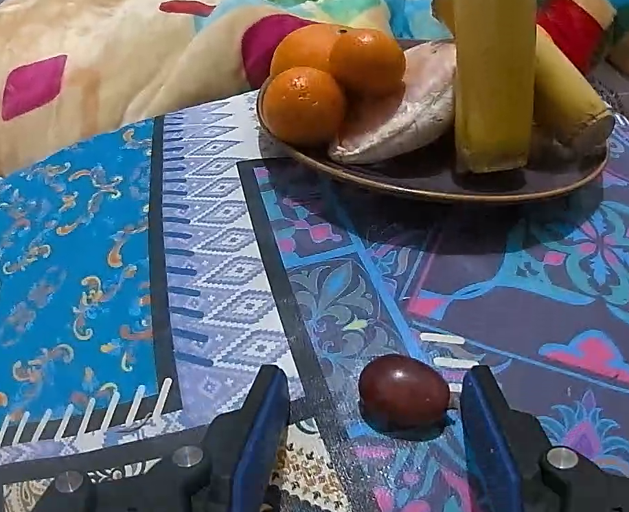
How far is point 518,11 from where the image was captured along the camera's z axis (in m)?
0.133

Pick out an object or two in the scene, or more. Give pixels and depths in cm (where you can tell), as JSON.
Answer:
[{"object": "dark red fruit", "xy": [405, 392], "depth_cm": 10.9}, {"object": "brown plate", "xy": [444, 184]}, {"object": "rumpled blanket", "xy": [100, 31], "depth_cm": 44.0}, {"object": "patterned cloth", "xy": [31, 294], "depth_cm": 16.0}]

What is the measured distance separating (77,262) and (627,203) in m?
0.277

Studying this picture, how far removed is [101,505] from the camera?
6.8cm

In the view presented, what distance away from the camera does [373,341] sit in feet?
0.448

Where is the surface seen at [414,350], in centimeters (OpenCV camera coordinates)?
(3.2, 3.1, 13.3)

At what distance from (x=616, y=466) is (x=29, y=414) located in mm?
201

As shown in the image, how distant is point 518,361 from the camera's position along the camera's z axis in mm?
126

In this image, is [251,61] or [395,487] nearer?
[395,487]

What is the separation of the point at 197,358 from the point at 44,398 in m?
0.064

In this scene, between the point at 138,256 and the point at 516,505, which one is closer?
the point at 516,505

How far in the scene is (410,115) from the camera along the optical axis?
16.9cm

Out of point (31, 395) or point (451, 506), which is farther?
point (31, 395)

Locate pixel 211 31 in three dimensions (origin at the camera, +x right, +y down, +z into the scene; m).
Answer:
(-0.115, -0.232, 0.390)

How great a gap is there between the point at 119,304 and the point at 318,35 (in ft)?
0.515

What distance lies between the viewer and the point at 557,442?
0.104m

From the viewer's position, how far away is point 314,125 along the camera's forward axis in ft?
0.566

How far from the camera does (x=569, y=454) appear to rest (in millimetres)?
65
